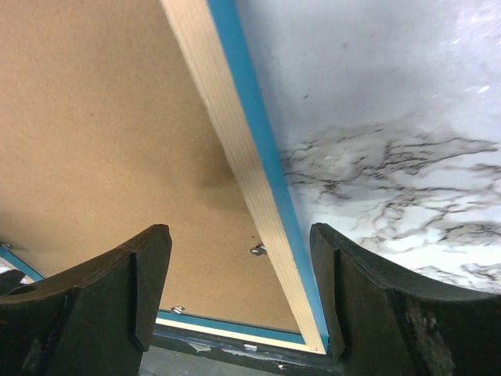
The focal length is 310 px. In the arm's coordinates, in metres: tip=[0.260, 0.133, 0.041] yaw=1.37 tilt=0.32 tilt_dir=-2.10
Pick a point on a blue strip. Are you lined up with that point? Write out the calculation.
Blue strip: at (225, 13)
Spot straight below the gripper: (247, 213)
Offset right in the image ≈ -0.009 m
Offset up in the image ≈ 0.089 m
Image right, in the arm's axes = (cos(yaw), sin(yaw)) = (cos(1.37), sin(1.37)) = (0.199, 0.980)
Image up, in the arm's axes = (-sin(yaw), cos(yaw)) = (-0.980, 0.199)
Move = offset right * image right + offset up * image up = -0.009 * (0.199, 0.980) + 0.089 * (-0.980, 0.199) = (-0.089, 0.009) m
Target = tip + move = (0.260, 0.133) + (-0.089, 0.009) = (0.171, 0.142) m
Distance to move = sqrt((-0.089)^2 + 0.009^2) = 0.089 m
Lined up (within 0.02 m)? 0.089 >= 0.02, so no
